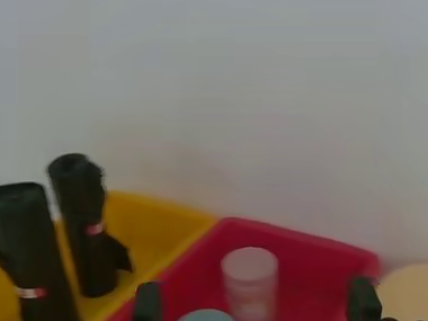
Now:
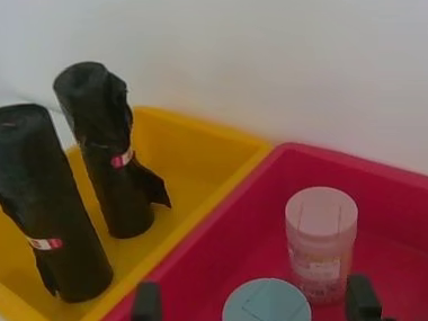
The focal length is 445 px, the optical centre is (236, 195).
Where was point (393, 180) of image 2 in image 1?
[306, 243]
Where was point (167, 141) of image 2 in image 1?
[131, 218]
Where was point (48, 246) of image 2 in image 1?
[34, 294]
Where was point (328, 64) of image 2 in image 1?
[255, 157]
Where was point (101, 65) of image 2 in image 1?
[84, 156]
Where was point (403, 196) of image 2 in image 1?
[315, 255]
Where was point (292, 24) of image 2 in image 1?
[228, 128]
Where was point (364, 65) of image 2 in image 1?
[280, 158]
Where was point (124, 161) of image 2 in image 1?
[98, 230]
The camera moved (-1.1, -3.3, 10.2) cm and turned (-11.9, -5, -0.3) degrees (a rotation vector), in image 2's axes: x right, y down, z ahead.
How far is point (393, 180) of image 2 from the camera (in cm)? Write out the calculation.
Same point in image 1: (306, 243)
Lens distortion: small
Without the rotation = (306, 243) rotated by (11.9, 5, 0.3) degrees = (346, 151)
Shift in x = 346 - 393 = -47 px
Pixels from centre = 346 - 236 = 110 px
Depth = (focal length * move right - pixels from centre * move ahead) / shift = (445 * (-1.1) - 110 * 10.2) / (-47) = (-489.5 - 1122) / (-47) = -1611.5 / (-47) = 34.3 cm
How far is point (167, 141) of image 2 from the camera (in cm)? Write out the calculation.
Same point in image 1: (131, 218)
Lens distortion: small
Without the rotation = (131, 218) rotated by (11.9, 5, 0.3) degrees = (171, 125)
Shift in y = 125 - 141 = -16 px
Pixels from centre = 125 - 195 = -70 px
Depth = (focal length * move down - pixels from centre * move ahead) / shift = (445 * (-3.3) - (-70) * 10.2) / (-16) = (-1468.5 - (-714)) / (-16) = -754.5 / (-16) = 47.2 cm
